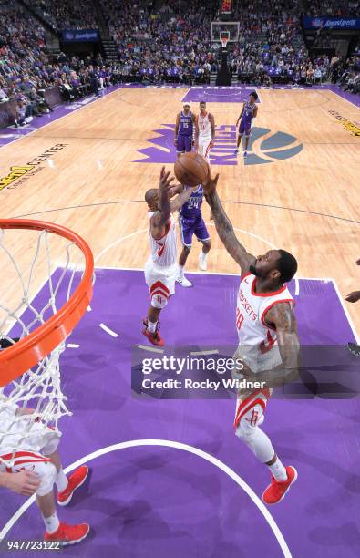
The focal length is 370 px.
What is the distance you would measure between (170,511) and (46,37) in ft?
93.8

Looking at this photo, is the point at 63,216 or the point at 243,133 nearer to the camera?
the point at 63,216

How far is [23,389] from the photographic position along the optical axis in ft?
7.22

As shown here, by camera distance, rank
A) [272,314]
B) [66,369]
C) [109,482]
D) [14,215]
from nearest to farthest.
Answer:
[272,314]
[109,482]
[66,369]
[14,215]

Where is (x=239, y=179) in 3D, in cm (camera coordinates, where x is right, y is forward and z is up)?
(141, 893, 238)

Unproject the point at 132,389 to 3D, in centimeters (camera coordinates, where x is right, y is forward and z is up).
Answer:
(-48, 377, -112)

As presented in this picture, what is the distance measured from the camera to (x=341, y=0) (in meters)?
26.5

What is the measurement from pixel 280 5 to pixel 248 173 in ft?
83.7

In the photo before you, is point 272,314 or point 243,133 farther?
point 243,133

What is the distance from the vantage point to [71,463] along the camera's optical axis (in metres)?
3.13

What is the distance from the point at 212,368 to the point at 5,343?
6.92 ft

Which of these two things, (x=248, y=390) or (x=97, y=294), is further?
(x=97, y=294)

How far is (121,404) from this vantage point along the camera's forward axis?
362 cm

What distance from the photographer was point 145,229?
6715 millimetres

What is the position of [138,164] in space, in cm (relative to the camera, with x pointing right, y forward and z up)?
(-108, 984, 301)

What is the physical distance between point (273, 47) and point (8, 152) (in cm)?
2032

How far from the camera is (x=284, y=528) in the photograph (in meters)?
2.72

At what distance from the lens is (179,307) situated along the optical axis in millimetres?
4793

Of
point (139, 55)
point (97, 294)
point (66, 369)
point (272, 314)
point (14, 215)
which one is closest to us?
point (272, 314)

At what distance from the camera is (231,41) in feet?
80.3

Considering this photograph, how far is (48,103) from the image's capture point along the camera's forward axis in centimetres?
1602

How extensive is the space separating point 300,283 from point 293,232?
1599 millimetres

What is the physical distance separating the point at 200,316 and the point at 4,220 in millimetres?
2511
